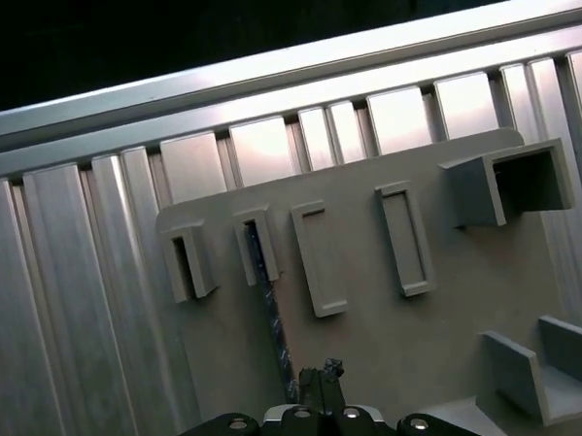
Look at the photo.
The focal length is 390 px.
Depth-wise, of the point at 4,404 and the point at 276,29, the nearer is the point at 4,404.
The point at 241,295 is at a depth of 209 millimetres.
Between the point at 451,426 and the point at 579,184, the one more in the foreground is the point at 451,426.
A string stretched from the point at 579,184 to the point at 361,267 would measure 135 millimetres.
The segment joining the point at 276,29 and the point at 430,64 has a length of 927 millimetres.
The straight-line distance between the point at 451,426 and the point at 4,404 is 234 millimetres.
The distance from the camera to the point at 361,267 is 209 millimetres.
